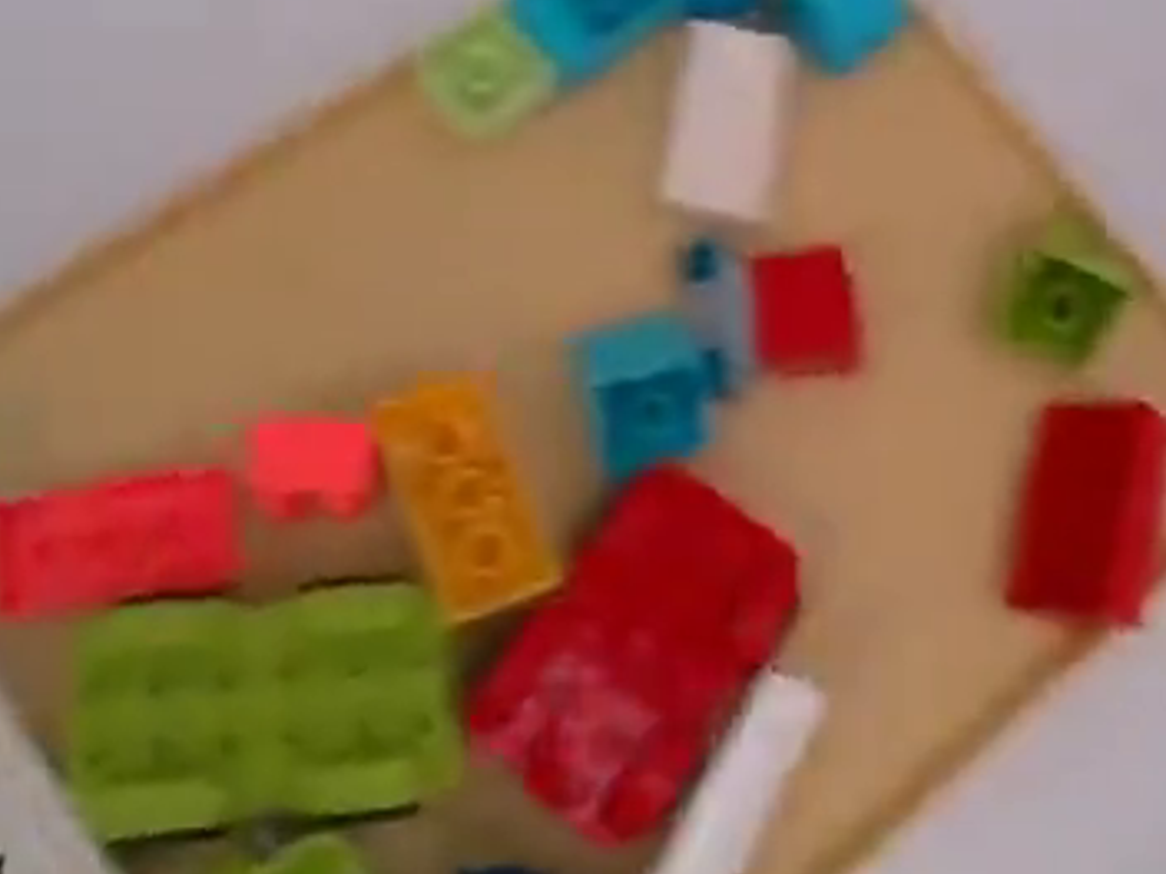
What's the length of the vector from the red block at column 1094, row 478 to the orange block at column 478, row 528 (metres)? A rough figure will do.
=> 0.18 metres.
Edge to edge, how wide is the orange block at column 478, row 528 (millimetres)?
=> 31 millimetres.
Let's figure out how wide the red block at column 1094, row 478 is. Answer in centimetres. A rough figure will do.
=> 4 centimetres.
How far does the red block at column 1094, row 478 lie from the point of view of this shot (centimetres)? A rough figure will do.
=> 37 centimetres.
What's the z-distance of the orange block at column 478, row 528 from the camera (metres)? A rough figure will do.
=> 0.35 metres.
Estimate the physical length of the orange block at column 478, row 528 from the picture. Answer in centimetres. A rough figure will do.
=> 7 centimetres.
